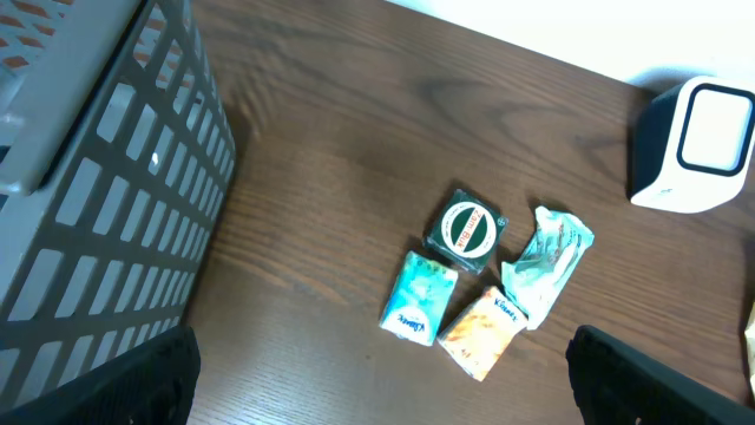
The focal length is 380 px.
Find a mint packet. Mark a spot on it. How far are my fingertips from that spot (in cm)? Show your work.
Where the fingertips would meet: pixel (376, 348), depth ≈ 9.5 cm
Mint packet: pixel (426, 281), depth ≈ 35.7 cm
Forward = object depth - fingertip depth = 35.7 - 9.5 = 26.2 cm
Right of the fingertips ≈ 4.3 cm
Down from the fingertips ≈ 3.0 cm
Distance = sqrt(forward^2 + right^2 + down^2) = sqrt(26.2^2 + 4.3^2 + 3.0^2) = 26.7 cm
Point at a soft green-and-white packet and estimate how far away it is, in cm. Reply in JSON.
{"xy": [533, 278], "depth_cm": 36.2}
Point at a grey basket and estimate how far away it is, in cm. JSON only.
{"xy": [119, 146], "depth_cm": 16.2}
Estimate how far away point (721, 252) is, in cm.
43.0
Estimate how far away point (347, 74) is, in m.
0.432
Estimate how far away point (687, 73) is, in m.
0.430
